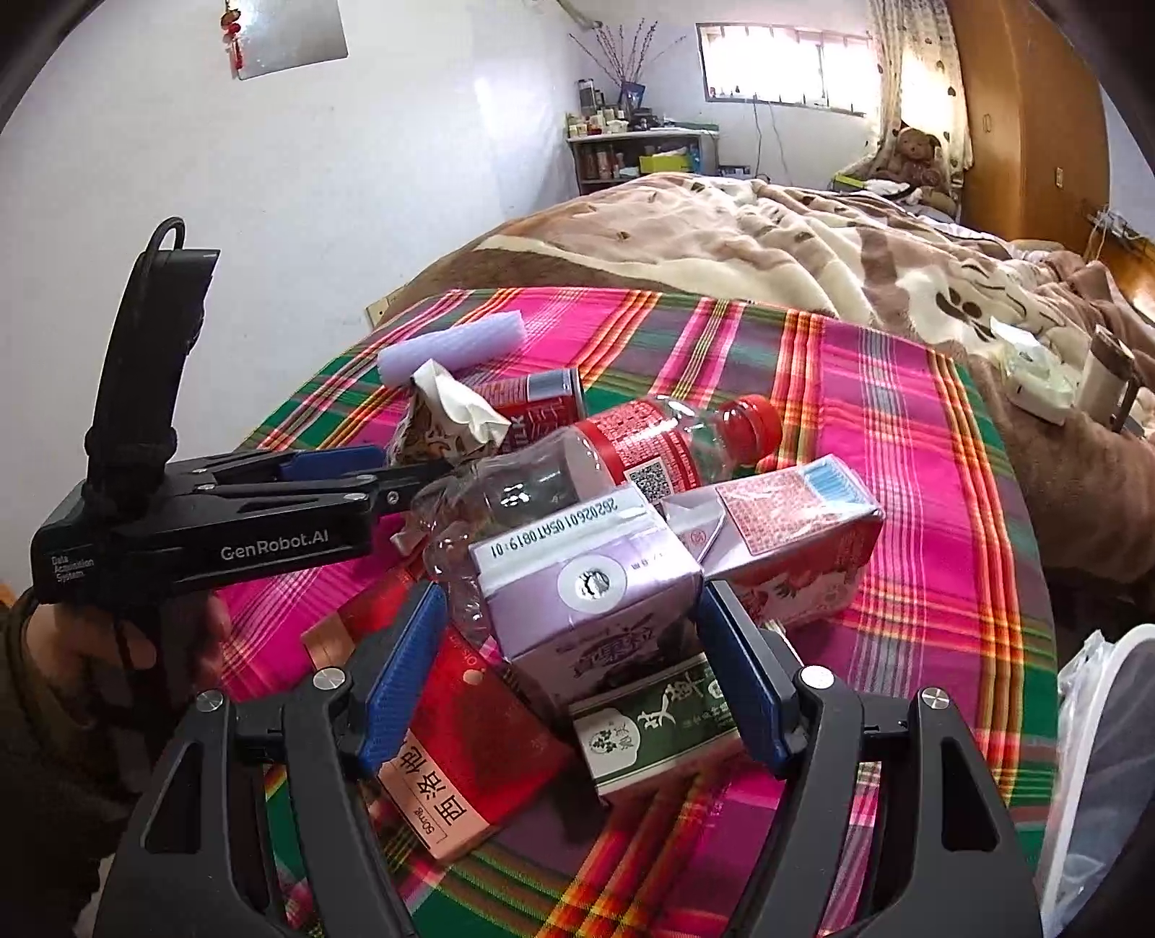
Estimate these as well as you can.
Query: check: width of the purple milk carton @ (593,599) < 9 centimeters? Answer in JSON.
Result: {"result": true}
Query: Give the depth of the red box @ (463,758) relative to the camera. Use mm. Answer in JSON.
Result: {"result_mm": 118}
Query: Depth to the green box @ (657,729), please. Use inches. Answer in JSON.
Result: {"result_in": 4.2}
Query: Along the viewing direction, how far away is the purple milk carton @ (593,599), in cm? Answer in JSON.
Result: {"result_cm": 10.3}
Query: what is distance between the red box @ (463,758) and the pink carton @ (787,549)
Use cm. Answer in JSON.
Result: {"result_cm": 11.9}
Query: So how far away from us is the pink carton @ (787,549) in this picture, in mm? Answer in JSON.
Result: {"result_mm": 117}
